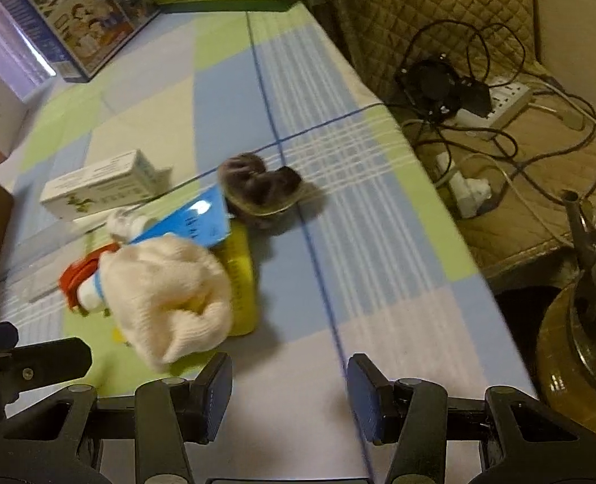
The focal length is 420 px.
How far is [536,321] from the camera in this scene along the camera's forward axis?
582 millimetres

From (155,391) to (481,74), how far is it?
82.0 centimetres

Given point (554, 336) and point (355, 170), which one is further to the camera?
point (554, 336)

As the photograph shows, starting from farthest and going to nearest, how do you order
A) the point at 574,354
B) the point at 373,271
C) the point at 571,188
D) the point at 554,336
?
the point at 571,188 → the point at 554,336 → the point at 574,354 → the point at 373,271

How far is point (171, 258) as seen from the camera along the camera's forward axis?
235mm

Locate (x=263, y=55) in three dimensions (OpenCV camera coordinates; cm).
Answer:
(-3.6, -20.4, 42.8)

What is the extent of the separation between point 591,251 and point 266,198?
391 millimetres

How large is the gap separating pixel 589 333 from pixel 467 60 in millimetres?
544

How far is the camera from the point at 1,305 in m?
0.366

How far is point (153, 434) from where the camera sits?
69 mm

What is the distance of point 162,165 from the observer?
0.383m

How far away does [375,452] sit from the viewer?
19.8cm

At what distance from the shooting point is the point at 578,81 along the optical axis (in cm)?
62.9

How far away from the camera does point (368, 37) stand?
66.7 centimetres

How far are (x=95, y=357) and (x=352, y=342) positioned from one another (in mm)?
198

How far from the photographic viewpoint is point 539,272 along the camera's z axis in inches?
22.88

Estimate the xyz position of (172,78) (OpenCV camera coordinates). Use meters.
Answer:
(-0.150, -0.198, 0.467)

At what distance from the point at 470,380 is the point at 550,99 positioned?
27.40 inches

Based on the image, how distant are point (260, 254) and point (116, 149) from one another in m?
0.248

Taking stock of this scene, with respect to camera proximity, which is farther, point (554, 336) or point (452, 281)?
point (554, 336)

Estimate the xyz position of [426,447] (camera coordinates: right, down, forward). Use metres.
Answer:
(0.023, 0.036, 0.066)

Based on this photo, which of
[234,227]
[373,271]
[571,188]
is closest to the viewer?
[373,271]
